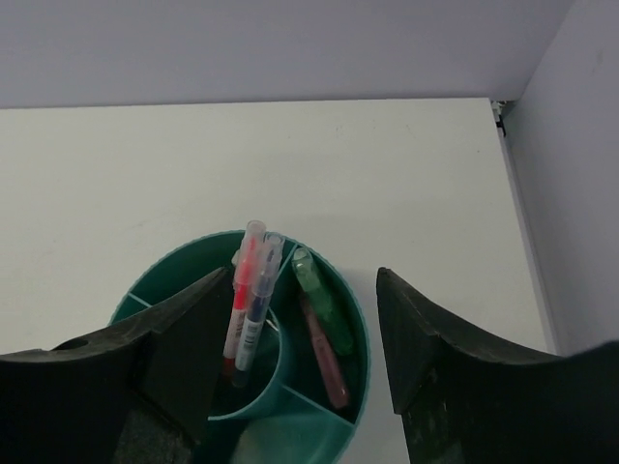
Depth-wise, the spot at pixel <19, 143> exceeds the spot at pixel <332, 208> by 55 mm.
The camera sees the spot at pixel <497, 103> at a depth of 399 mm.
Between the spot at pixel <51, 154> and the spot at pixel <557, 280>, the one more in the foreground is the spot at pixel <557, 280>.
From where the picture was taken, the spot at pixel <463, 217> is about 335 mm away.
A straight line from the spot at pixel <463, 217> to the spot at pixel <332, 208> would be 117 mm long.
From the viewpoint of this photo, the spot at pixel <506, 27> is 328 mm away.
